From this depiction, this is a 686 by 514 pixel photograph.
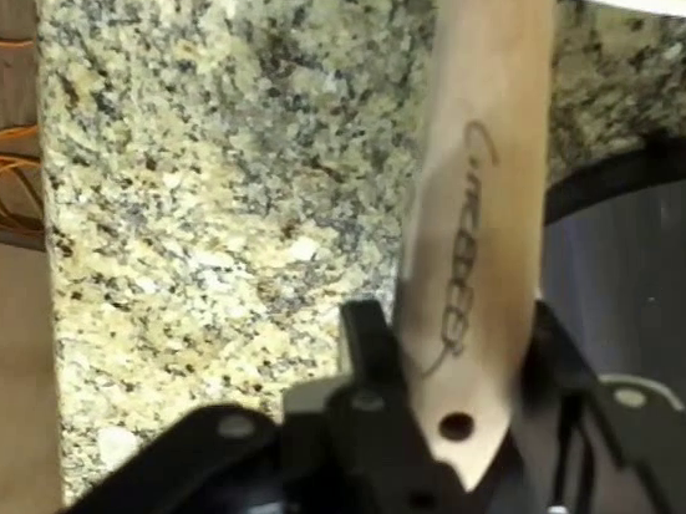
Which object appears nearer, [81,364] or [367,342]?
[367,342]

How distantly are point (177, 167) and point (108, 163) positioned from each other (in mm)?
34

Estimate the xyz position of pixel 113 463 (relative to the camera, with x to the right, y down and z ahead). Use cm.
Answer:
(-16.5, 14.9, 64.4)

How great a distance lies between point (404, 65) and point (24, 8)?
46.62 inches

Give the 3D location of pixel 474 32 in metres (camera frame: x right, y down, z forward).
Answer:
(0.021, -0.036, 0.149)

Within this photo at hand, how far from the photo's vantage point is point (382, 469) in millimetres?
104

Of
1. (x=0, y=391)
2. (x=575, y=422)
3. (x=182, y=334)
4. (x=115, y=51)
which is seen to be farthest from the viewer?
(x=0, y=391)

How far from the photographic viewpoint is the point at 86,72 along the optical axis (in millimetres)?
394

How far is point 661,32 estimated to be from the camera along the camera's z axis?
14.05 inches

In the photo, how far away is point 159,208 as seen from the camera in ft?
1.482

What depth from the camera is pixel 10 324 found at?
1549 mm

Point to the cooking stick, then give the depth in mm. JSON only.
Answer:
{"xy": [488, 116], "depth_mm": 148}

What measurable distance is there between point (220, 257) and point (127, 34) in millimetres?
136

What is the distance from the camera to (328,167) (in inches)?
16.58

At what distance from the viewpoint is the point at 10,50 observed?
1456 millimetres

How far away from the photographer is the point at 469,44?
0.149 meters

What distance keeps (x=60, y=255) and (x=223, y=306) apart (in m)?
0.092

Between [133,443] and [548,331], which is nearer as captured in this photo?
[548,331]
